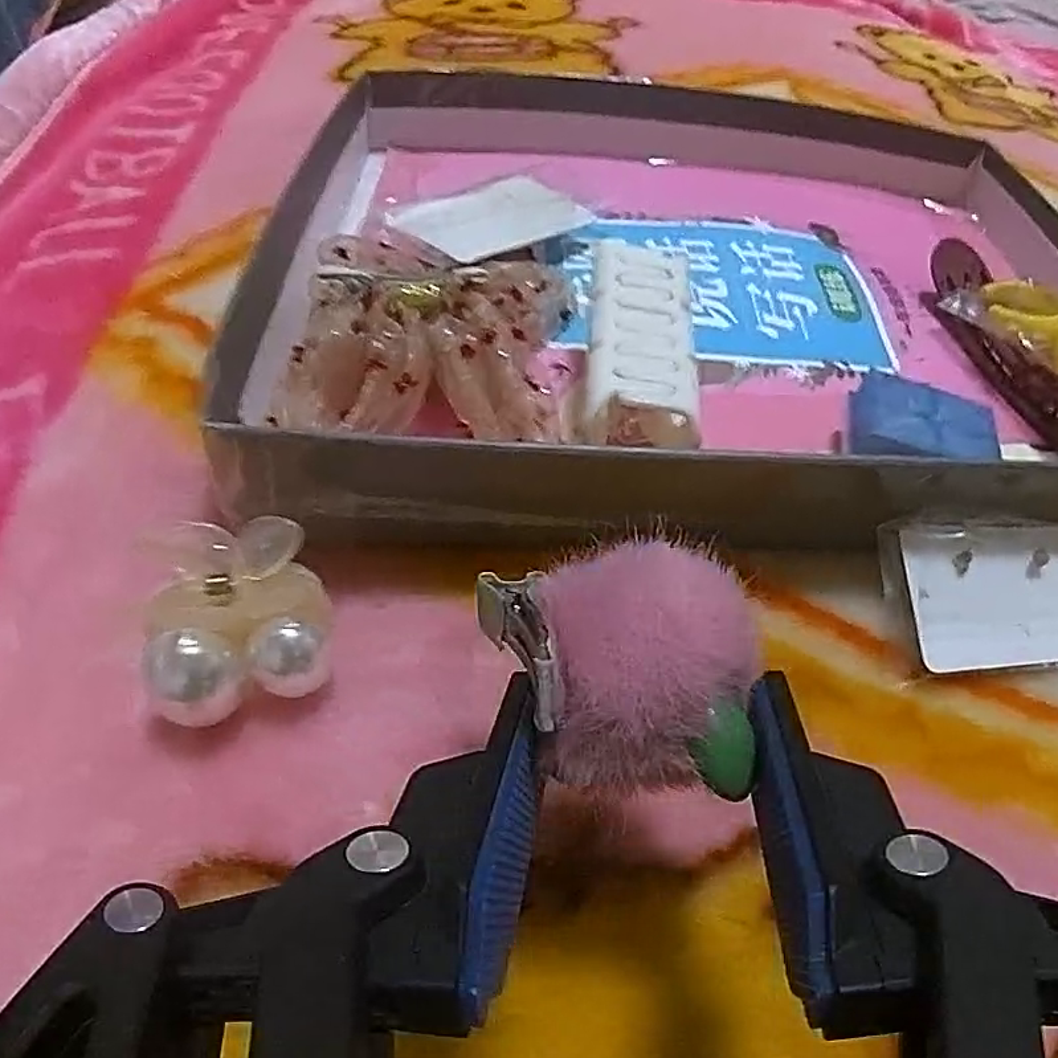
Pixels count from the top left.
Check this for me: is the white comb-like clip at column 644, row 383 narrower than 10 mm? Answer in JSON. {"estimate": false}
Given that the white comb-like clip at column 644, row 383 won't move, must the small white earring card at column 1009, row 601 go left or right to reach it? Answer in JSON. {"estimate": "left"}
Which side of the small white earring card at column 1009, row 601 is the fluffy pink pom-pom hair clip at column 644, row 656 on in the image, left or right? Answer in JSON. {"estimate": "left"}
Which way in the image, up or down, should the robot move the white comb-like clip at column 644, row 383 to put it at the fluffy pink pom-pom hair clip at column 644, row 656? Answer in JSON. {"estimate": "down"}
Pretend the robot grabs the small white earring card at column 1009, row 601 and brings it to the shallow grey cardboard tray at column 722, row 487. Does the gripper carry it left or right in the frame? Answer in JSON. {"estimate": "left"}
